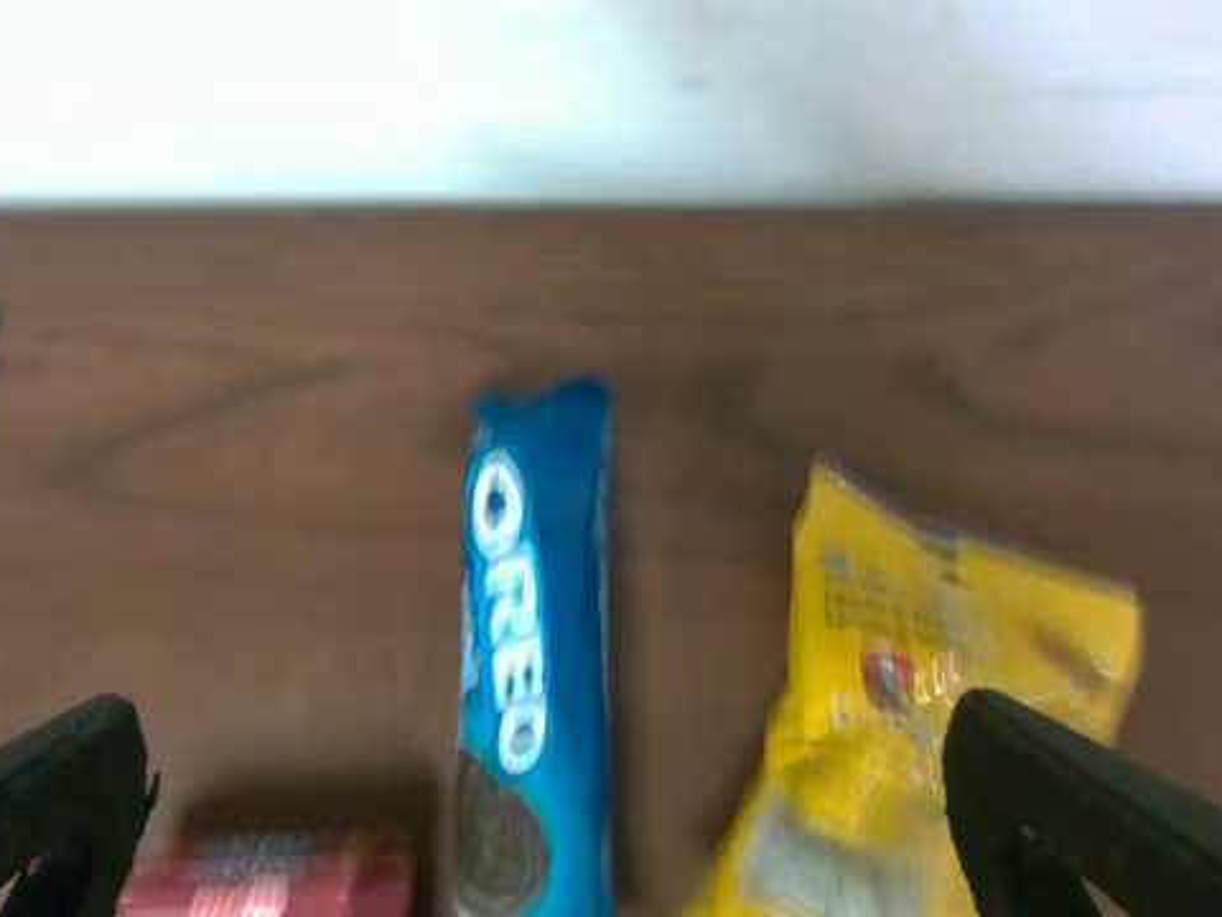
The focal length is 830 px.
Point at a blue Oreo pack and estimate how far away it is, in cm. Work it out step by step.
Pixel: (535, 778)
Edges: (464, 648), (607, 648)
Apparent size = 607 - 464 = 143 px
Actual size ~ 3.9 cm
Distance = focal length * actual size / apparent size = 830 * 3.9 / 143 = 22.6 cm
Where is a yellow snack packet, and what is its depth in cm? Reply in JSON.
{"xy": [938, 615], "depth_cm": 24.0}
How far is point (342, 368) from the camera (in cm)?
28.7
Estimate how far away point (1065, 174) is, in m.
0.29
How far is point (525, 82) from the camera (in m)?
0.25
